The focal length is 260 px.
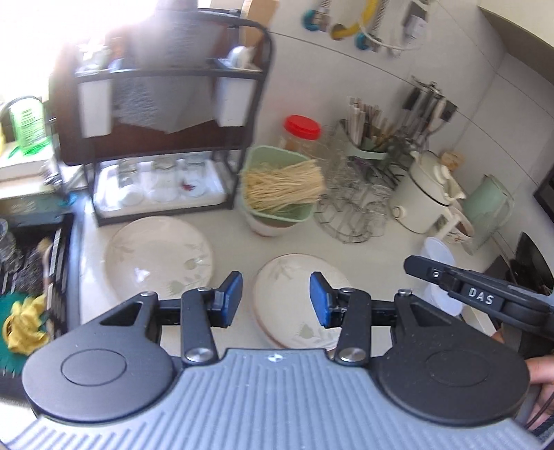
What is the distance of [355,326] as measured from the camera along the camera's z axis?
7.3 centimetres

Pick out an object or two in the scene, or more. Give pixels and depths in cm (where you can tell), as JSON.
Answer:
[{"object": "white pot", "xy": [432, 191], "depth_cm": 61.9}, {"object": "wire glass stand", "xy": [357, 215]}, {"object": "black two-tier rack", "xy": [163, 149], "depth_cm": 47.0}]

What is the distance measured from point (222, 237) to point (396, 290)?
1.316 feet

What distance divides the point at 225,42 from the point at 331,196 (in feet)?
1.353

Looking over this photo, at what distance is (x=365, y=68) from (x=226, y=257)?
0.595 metres

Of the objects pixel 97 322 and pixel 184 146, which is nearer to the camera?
pixel 97 322

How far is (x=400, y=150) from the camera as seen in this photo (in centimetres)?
78.6

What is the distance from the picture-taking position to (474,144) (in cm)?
98.3

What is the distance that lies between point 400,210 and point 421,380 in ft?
2.391

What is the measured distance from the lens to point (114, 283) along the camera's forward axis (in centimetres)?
33.9

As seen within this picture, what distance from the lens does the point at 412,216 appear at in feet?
2.258

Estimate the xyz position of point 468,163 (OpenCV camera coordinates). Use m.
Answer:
(0.969, -0.272, 1.030)

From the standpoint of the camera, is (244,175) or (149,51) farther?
(244,175)

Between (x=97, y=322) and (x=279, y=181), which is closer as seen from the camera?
(x=97, y=322)

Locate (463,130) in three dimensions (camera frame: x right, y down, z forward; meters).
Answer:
(0.937, -0.437, 1.003)

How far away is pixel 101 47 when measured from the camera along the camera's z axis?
8.97 inches

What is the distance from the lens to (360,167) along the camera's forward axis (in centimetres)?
64.1

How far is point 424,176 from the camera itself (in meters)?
0.624
